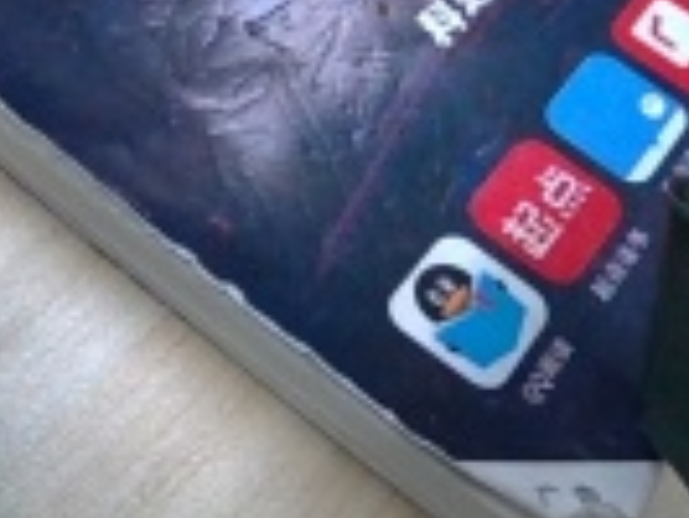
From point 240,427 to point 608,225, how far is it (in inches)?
1.63

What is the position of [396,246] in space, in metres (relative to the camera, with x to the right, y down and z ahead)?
(0.005, -0.001, 0.109)

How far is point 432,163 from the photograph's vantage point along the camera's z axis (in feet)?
0.374

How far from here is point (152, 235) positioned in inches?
4.09

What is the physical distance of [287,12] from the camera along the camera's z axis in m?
0.119

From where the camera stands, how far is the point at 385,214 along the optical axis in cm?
11.0

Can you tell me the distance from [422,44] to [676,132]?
1.11 inches

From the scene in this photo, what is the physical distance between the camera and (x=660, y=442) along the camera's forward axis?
10.3 cm

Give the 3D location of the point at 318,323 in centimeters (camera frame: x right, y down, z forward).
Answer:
(-0.3, 0.6, 10.3)

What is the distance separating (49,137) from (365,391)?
0.038 m

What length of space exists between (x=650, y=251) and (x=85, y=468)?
5.9 centimetres

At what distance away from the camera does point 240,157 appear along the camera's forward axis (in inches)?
4.31

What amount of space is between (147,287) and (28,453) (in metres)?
0.020

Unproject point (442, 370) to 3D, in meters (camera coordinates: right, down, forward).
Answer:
(0.008, 0.010, 0.103)

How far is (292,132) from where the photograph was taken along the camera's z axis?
112 mm

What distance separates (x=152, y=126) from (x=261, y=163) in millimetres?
11

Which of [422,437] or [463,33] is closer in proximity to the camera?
[422,437]

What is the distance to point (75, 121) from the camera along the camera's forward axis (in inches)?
4.22

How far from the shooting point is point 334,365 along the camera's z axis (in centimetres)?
10.1
